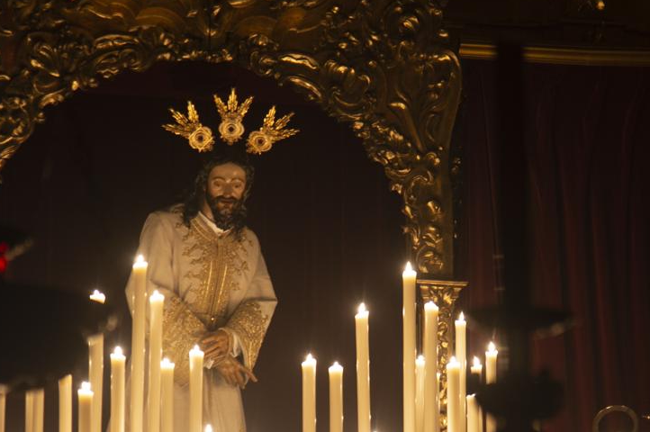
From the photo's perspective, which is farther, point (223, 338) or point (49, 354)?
point (223, 338)

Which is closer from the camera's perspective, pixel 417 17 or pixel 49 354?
pixel 49 354

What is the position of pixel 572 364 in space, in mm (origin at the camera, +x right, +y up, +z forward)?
(905, -545, 5768)

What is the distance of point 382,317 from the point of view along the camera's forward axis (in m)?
5.65

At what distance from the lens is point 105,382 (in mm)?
5648

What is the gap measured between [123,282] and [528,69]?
1.71 meters

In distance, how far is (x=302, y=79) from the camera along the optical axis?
5.69m

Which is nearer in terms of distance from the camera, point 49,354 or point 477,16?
point 49,354

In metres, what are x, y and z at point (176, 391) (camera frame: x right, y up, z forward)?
(-0.51, -0.60, 5.39)

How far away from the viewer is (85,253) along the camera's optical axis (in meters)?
5.59

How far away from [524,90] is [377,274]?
13.7ft

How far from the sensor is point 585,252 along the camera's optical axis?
19.3 ft

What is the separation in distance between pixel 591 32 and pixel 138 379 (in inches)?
110

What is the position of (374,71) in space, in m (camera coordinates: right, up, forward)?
(0.18, 0.52, 5.71)

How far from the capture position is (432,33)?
5729mm

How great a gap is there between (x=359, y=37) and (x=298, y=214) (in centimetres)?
68

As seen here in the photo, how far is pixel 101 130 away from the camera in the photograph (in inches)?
226

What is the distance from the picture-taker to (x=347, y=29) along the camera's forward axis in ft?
18.8

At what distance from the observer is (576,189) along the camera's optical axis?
5.92 m

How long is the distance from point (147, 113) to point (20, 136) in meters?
0.51

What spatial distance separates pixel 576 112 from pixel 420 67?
69cm
